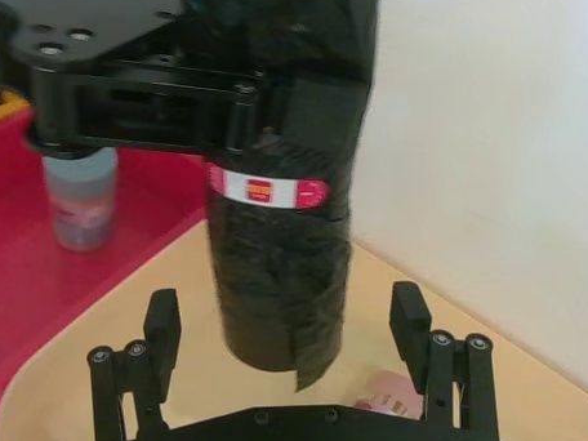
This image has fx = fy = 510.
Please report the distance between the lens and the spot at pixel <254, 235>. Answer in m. 0.156
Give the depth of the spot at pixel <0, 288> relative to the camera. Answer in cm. 35.1
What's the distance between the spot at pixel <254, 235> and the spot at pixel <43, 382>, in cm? 18.3
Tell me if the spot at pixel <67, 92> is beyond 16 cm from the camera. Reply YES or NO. NO.
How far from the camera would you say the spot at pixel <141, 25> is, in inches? 5.2
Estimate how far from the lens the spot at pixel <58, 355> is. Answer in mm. 269
